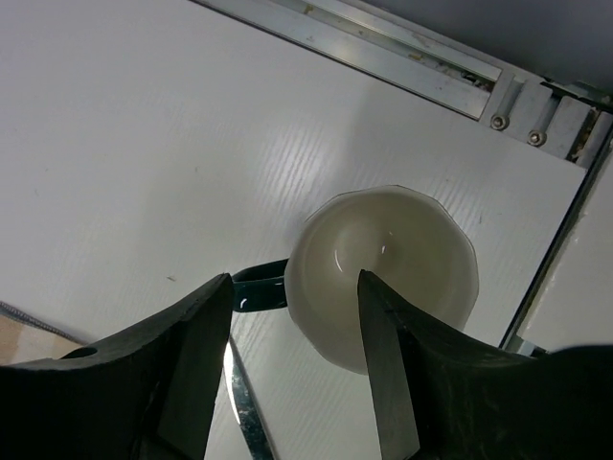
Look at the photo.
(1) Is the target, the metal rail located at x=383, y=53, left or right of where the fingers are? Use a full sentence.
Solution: The metal rail located at x=383, y=53 is positioned to the gripper's right.
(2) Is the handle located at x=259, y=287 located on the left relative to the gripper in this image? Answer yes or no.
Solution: Yes.
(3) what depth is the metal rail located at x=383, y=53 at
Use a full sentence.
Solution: Relative to the camera, the metal rail located at x=383, y=53 sits at a depth of 0.277 m.
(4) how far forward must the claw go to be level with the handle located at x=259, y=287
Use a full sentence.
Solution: Along where the gripper points, the separation between its tips and the handle located at x=259, y=287 is 0.016 m.
